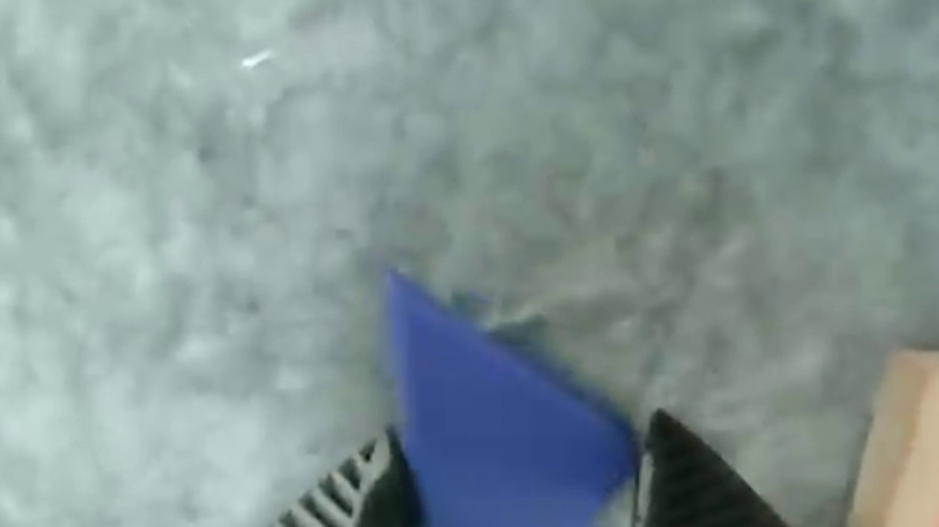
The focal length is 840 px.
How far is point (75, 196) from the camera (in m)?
0.099
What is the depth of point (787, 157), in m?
0.103
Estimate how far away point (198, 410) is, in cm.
11.0
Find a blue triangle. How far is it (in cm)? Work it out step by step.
Position in the image: (515, 459)
Edges: (418, 488), (634, 458)
Size in pixels = √((634 - 418)² + (488 - 458)²) = 218 px
Physical size ≈ 2.9 cm
Distance from the camera = focal length · physical size / size in pixels = 840 · 2.9 / 218 = 11.2 cm
